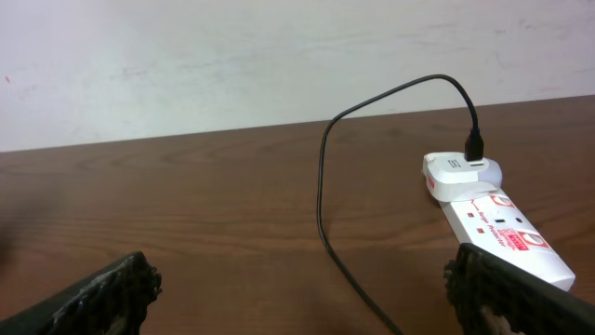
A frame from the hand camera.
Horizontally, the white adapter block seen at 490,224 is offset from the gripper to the right.
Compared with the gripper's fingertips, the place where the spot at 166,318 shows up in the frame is lower.
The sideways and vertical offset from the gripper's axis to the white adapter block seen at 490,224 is 0.19m to the right and 0.10m down.
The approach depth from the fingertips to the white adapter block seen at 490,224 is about 0.17m.
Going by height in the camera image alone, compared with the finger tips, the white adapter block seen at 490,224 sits higher.
